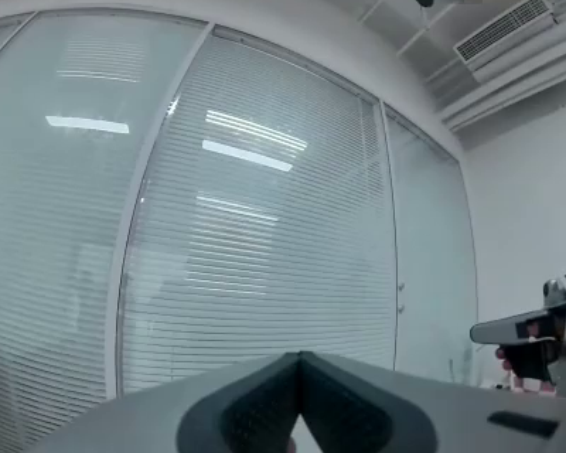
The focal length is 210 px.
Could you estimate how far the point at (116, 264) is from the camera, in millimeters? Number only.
485
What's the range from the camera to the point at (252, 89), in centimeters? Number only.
75.3
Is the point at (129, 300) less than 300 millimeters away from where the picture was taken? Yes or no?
no
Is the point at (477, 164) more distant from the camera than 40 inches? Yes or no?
yes
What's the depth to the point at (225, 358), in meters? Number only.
0.555
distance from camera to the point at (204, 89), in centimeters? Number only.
67.9
